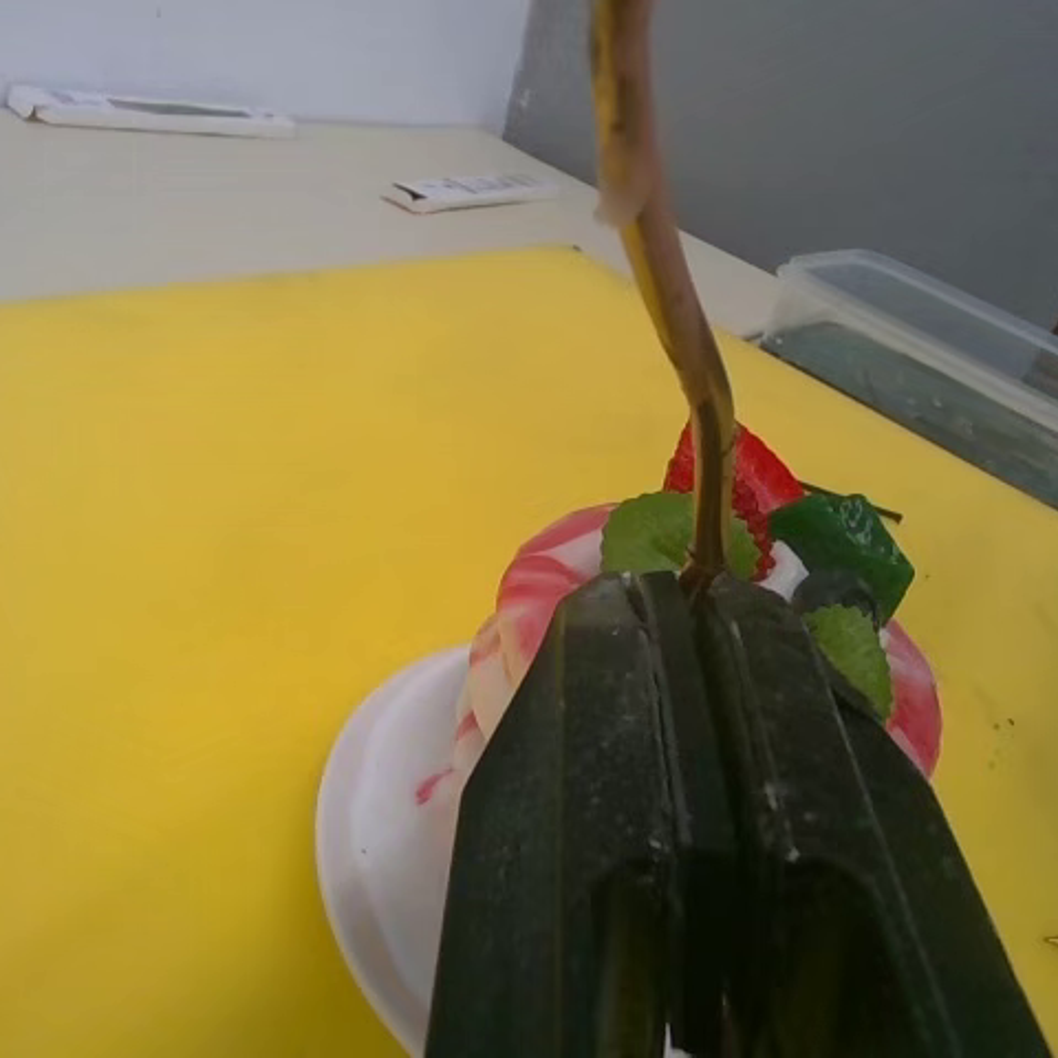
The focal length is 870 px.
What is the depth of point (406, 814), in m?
0.163
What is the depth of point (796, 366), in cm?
50.2
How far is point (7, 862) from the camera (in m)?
0.151
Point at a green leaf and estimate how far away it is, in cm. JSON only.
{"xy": [843, 629], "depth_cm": 12.2}
